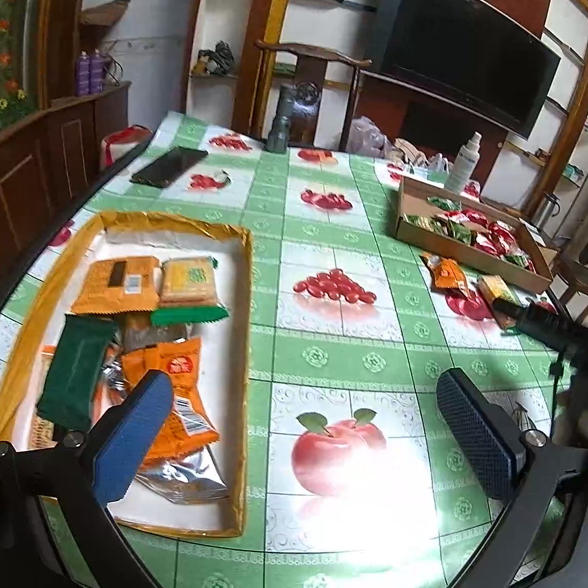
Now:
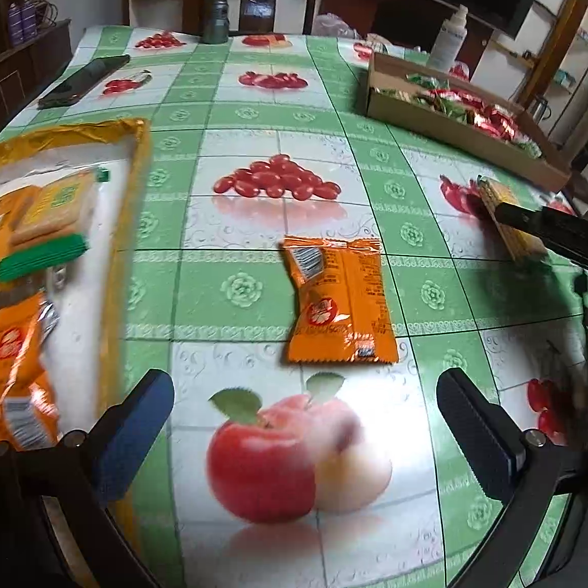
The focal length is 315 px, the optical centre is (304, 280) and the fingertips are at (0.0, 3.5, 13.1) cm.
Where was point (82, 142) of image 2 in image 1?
[194, 233]
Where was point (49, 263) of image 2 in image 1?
[193, 321]
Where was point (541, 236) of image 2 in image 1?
[526, 330]
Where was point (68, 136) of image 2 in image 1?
[183, 225]
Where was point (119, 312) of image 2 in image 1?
[246, 361]
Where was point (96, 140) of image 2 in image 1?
[207, 235]
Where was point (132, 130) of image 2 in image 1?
[238, 235]
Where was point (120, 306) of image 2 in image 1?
[246, 357]
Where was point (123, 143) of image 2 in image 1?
[228, 243]
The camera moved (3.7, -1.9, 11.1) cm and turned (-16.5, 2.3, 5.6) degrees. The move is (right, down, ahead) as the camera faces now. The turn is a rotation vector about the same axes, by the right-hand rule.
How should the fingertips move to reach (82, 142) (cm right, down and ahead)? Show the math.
Same point in image 1: (194, 233)
Lens distortion: too large to triangulate
Depth by eye ~ 18.7 cm
Right of the camera ~ -17.8 cm
Down from the camera ~ -11.1 cm
Offset = (right, down, depth) - fingertips = (-17.8, -11.1, 18.7) - (0.0, 3.5, 13.1) = (-17.8, -14.6, 5.6) cm
Between the fingers? no
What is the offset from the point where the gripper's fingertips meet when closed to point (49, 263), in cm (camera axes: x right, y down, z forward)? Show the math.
Same point in image 1: (193, 321)
Lens distortion: too large to triangulate
Depth by eye ~ 12.2 cm
Right of the camera ~ -13.2 cm
Down from the camera ~ -0.9 cm
Offset = (right, down, depth) - fingertips = (-13.2, -0.9, 12.2) - (0.0, 3.5, 13.1) = (-13.2, -4.4, -0.9) cm
Between the fingers? no
